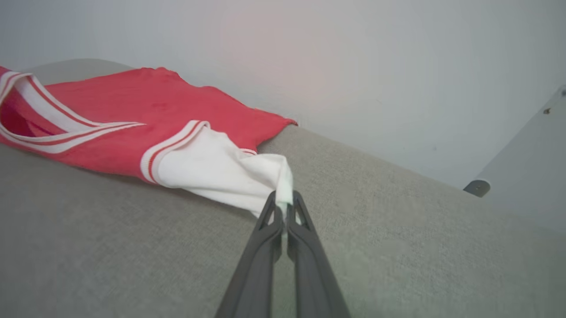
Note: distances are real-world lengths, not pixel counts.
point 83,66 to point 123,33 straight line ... 230 millimetres
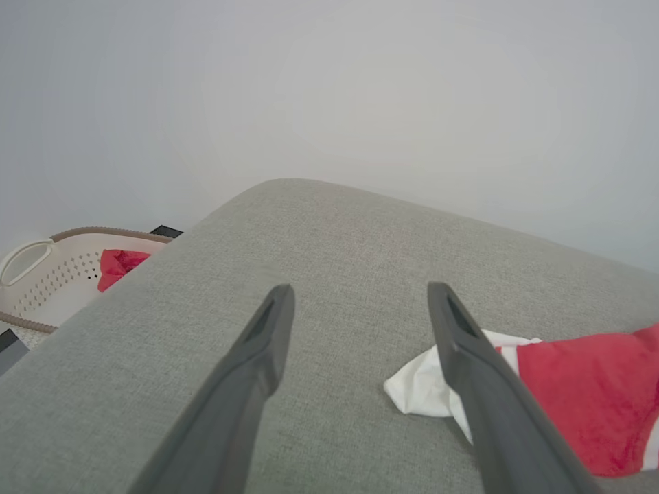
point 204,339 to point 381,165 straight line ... 437 millimetres
